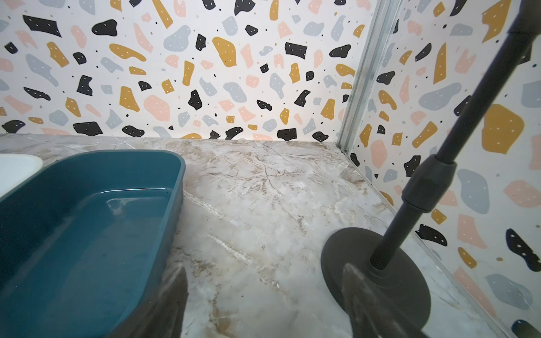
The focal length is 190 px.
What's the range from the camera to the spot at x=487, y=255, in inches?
10.1 inches.
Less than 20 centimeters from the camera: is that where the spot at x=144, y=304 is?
Yep.
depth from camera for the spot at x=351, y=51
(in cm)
44.6 centimeters.
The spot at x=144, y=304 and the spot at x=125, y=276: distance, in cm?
16.9 centimeters.
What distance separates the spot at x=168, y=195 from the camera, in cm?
29.3 centimeters.
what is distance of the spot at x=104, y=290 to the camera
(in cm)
18.3 centimeters.
